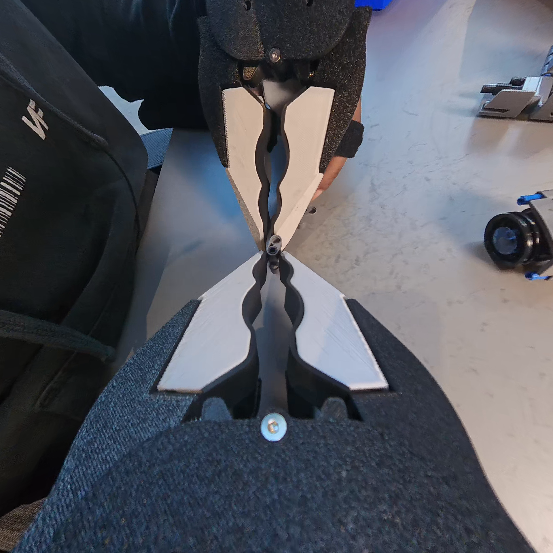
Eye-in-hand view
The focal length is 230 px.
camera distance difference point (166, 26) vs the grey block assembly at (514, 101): 2 inches.
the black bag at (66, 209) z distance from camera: 6 inches.
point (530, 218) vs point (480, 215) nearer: Point (530, 218).
